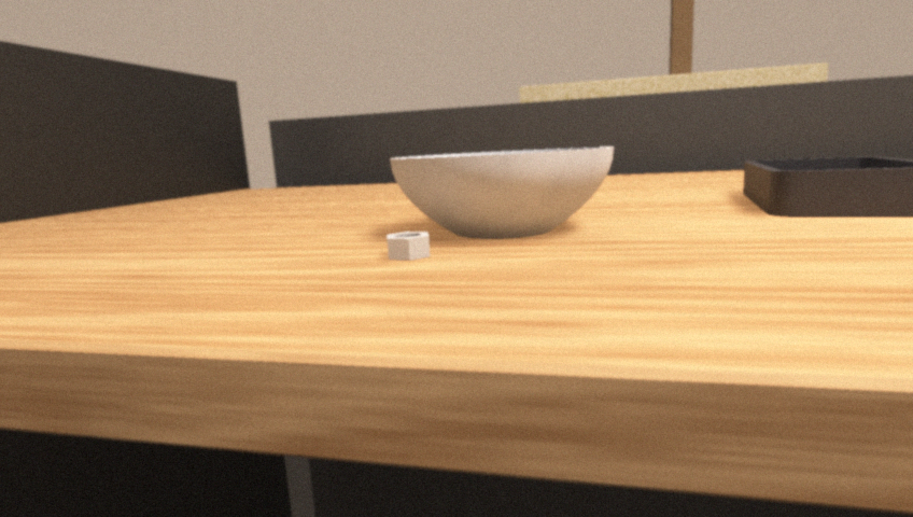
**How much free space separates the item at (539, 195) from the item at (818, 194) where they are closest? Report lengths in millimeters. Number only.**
100

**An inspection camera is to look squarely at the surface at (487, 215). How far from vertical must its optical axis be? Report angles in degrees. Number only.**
44

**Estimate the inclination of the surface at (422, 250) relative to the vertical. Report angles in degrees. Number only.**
0

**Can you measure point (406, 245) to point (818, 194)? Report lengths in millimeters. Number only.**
237

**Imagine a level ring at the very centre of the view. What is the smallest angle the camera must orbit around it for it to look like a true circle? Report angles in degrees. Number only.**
78

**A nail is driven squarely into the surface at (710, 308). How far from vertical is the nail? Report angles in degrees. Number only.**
0

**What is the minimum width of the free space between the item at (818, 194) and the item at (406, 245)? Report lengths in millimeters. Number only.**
211

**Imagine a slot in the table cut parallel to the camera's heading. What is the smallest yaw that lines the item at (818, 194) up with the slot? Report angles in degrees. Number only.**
22

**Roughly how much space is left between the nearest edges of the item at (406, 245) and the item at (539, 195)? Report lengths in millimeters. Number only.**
20

